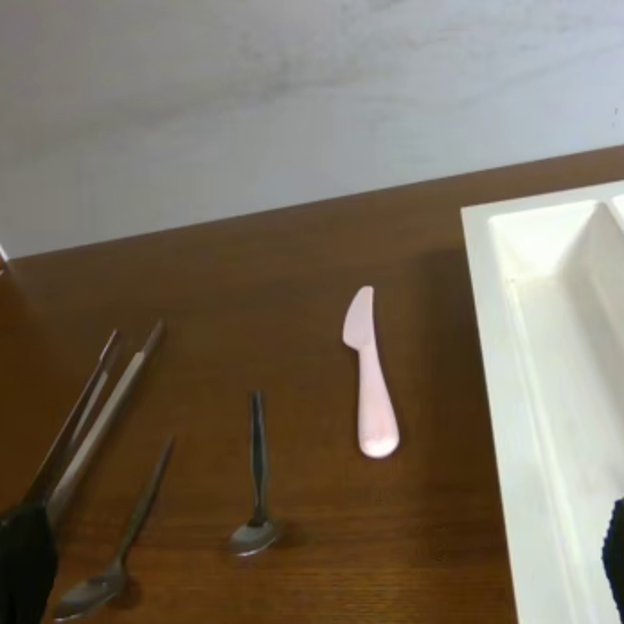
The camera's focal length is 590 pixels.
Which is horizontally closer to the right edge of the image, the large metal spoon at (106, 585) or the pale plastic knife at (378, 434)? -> The pale plastic knife.
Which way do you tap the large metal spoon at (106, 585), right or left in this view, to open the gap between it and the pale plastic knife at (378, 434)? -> Left.
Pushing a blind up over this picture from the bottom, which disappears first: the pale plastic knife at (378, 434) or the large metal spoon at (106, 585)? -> The large metal spoon.
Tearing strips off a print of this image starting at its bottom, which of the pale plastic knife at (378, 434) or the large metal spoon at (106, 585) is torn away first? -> The large metal spoon.
